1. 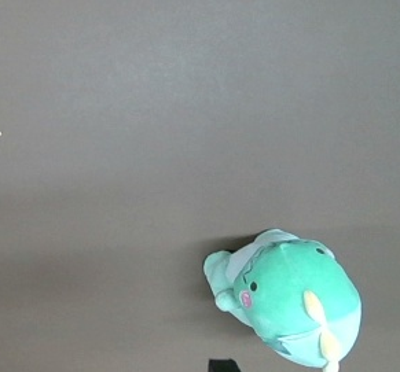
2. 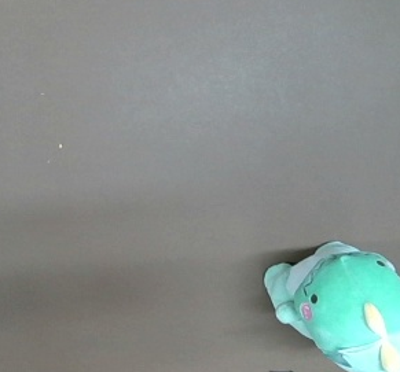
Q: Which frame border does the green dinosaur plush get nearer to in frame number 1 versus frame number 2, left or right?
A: left
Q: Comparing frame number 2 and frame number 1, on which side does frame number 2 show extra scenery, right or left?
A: left
